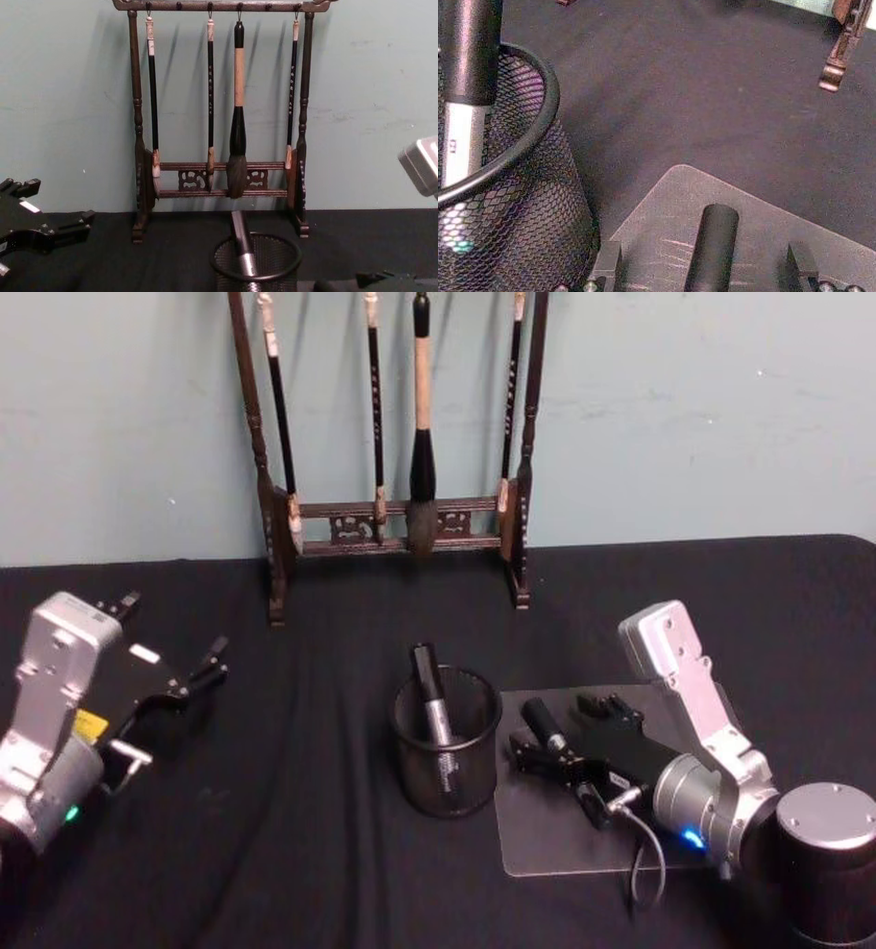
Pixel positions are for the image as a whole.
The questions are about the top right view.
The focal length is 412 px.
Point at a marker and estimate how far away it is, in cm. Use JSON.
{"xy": [712, 249], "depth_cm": 18.8}
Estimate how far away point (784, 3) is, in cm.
38.5
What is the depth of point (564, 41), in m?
0.343
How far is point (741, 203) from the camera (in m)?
0.228
